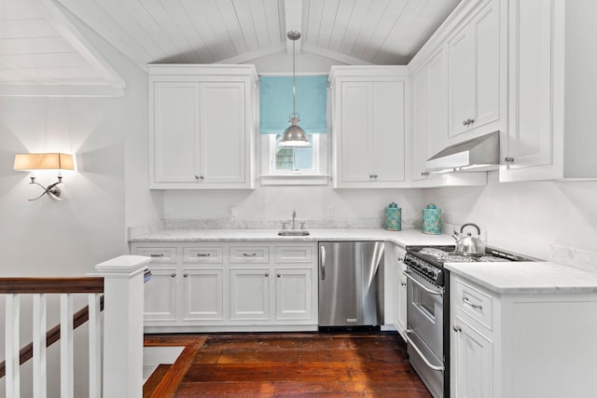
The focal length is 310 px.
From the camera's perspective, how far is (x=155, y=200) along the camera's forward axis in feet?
11.0

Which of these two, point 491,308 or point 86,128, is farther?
point 86,128

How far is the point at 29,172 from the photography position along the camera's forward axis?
2643 mm

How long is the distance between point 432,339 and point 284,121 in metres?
2.63

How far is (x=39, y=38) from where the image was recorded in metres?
2.38

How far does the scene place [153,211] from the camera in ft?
10.8

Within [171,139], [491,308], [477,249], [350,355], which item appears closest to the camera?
[491,308]

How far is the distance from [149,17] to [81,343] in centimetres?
287

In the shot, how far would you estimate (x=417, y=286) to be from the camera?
2199 millimetres

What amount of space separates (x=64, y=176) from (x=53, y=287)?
1702 millimetres

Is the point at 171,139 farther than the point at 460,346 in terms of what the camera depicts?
Yes

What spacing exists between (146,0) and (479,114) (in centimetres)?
259

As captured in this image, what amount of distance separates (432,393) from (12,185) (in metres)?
3.68

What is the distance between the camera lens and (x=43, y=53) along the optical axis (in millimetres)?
2514

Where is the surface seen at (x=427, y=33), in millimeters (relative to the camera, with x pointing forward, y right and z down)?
(2889, 1213, -1559)

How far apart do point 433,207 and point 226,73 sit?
257 centimetres

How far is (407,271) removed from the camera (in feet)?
7.81

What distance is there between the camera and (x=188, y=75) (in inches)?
126

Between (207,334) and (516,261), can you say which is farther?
(207,334)

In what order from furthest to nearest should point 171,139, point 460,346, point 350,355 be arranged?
point 171,139, point 350,355, point 460,346

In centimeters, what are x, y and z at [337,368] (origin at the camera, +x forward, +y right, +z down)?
(241, 30, 133)

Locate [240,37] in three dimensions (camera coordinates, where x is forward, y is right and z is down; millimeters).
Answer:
(3262, -618, -1711)

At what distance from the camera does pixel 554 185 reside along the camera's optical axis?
1841 mm
